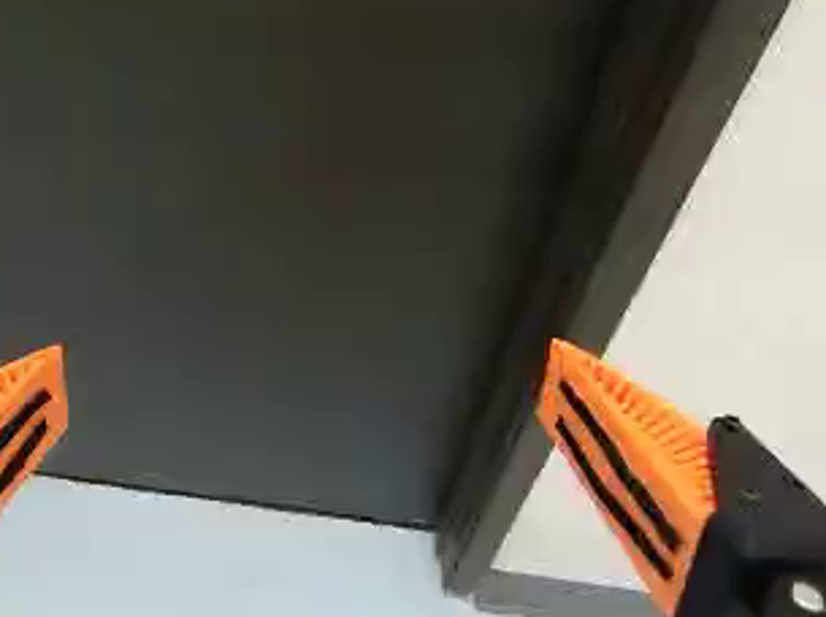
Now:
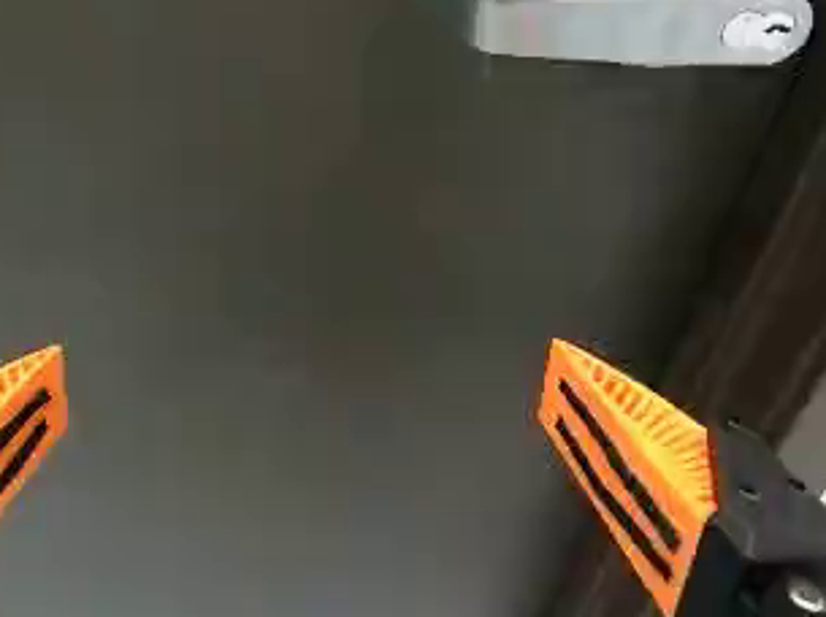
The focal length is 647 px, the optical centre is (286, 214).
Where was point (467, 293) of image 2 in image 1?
[429, 0]
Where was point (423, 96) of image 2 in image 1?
out of view
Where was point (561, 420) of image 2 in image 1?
on the gripper
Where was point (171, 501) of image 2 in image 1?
[176, 232]
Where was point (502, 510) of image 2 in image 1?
[459, 231]
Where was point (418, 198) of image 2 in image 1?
out of view
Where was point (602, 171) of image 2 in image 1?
out of view
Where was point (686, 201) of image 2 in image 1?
out of view
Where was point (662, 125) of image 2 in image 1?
out of view
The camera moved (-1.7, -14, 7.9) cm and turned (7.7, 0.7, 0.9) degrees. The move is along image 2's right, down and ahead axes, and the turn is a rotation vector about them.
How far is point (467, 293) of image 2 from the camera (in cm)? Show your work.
Match in image 1: (429, 0)
Lens distortion: small
Corrected for the turn = (429, 0) rotated by (-7.7, -0.7, -0.9) degrees = (413, 91)
Shift in y = 91 - 293 = -202 px
Pixels from centre = 91 - 214 = -123 px
Depth = (focal length * move down - pixels from centre * move ahead) / shift = (647 * (-14) - (-123) * 7.9) / (-202) = (-9058 - (-971.7)) / (-202) = -8086.3 / (-202) = 40.0 cm
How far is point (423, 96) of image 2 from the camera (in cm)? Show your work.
Match in image 1: out of view, so can't triangulate
Depth by eye ≈ 33.6 cm
